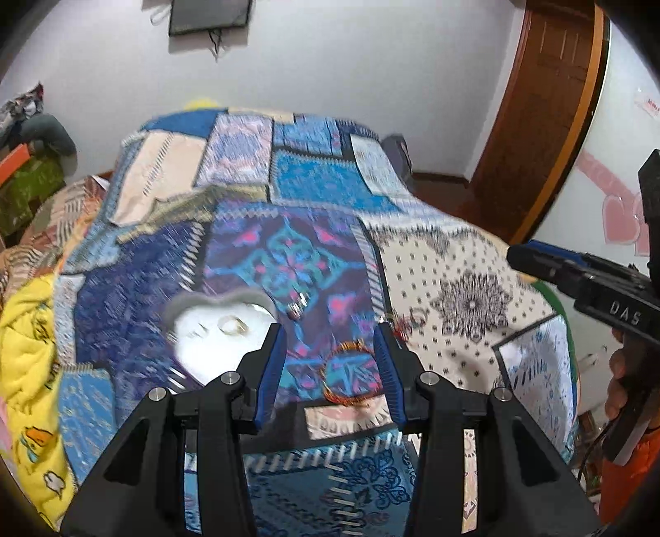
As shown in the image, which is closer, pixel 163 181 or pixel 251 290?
pixel 251 290

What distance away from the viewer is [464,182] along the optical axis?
2.01 metres

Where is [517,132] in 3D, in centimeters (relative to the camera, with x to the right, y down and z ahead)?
(140.8, -100.3, 132.2)

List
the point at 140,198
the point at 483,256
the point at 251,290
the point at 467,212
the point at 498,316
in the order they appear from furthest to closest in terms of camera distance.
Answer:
the point at 467,212
the point at 140,198
the point at 483,256
the point at 498,316
the point at 251,290

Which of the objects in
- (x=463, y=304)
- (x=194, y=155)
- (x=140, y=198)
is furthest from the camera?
(x=194, y=155)

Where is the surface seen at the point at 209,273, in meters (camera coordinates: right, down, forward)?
(-0.125, 0.008, 0.241)

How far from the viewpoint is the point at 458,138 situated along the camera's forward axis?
1.68 metres

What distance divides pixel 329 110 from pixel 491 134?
1.37 meters

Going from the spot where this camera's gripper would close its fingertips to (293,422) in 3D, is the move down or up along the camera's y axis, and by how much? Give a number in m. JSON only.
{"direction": "down", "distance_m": 0.084}

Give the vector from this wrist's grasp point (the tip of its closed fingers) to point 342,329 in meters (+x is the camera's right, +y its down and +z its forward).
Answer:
(0.012, 0.027, 0.110)

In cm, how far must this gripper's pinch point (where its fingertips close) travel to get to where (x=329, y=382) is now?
9.5

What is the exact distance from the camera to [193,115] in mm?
547

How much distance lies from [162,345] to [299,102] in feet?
4.66

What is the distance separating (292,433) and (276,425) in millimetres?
14

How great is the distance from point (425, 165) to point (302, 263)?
1.91 meters

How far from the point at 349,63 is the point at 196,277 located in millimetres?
1449

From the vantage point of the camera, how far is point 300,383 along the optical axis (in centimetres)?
19.1

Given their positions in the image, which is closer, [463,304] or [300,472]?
[300,472]

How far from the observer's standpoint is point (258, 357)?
8.9 cm

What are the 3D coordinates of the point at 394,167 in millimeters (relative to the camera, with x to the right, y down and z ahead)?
(390, -603, 1432)

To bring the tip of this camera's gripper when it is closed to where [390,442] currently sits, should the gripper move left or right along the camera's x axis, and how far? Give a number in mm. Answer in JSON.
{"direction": "right", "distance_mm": 48}

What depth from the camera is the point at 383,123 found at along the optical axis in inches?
57.04

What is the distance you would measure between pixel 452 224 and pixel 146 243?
47.3 centimetres

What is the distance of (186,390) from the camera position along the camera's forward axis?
6.37 inches

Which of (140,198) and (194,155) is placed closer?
(140,198)

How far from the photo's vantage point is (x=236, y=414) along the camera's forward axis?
63 millimetres

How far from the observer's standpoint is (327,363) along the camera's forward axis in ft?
0.70
